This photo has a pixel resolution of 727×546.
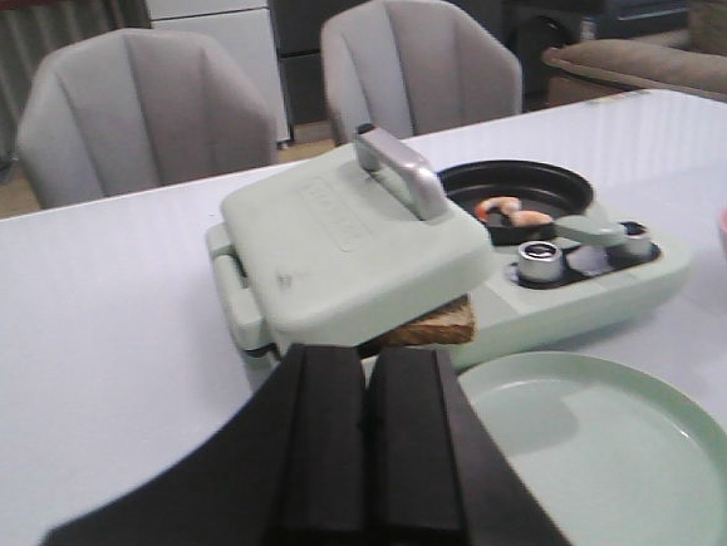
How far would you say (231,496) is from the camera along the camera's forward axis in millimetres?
71

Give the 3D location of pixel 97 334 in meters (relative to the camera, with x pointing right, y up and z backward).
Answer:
(-0.246, -0.056, -0.577)

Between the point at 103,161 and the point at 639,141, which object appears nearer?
the point at 639,141

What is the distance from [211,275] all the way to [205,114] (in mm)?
740

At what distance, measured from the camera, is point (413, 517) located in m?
0.072

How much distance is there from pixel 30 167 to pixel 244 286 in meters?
0.885

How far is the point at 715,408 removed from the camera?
1.405 ft

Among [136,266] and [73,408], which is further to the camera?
[136,266]

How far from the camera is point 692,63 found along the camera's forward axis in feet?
4.990

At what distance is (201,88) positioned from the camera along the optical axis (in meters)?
1.280

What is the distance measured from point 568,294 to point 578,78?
5.137ft

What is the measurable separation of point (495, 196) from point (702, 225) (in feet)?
0.753

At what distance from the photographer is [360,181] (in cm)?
52.0

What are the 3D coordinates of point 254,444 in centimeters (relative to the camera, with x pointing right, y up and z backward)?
(-1.4, -2.2, -8.2)

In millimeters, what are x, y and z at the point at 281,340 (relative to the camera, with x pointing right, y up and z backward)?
(-52, -44, -398)

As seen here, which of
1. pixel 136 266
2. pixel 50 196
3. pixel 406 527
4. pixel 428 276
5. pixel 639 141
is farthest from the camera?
pixel 50 196

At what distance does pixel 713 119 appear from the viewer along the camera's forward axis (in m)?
0.951

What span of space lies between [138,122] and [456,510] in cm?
135.8

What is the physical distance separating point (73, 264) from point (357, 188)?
383 millimetres

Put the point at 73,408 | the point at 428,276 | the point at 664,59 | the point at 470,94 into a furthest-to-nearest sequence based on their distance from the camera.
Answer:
the point at 664,59 → the point at 470,94 → the point at 73,408 → the point at 428,276

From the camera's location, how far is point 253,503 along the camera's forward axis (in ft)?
0.230

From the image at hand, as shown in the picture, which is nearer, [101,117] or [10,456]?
[10,456]

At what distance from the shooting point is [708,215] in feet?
2.228
